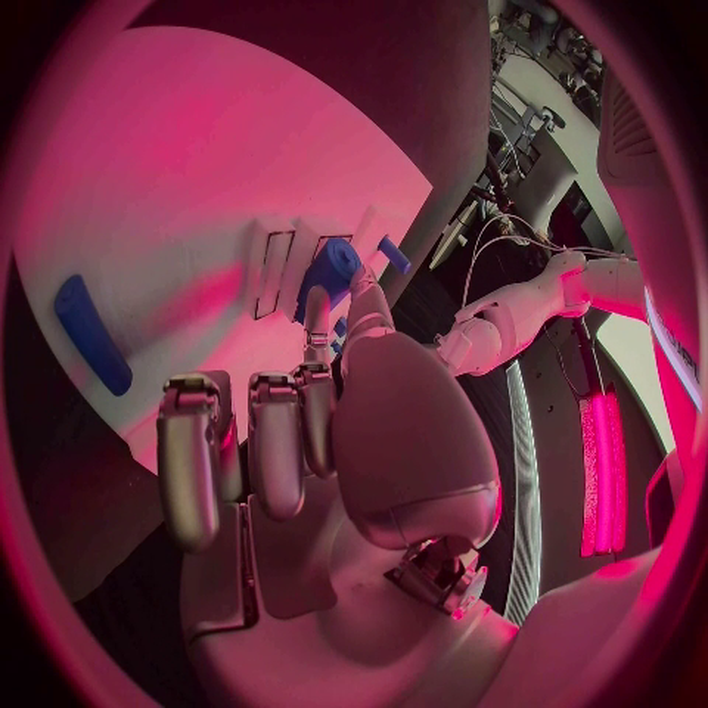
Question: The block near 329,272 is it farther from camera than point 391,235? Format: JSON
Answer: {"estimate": false}

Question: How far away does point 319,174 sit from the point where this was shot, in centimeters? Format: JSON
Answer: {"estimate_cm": 10.0}

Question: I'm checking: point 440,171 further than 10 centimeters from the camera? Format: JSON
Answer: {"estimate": true}

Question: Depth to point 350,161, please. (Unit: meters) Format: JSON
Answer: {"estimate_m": 0.110}

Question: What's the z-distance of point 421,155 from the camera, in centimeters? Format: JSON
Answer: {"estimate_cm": 16.8}

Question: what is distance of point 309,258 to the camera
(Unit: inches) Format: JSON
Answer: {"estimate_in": 4.7}

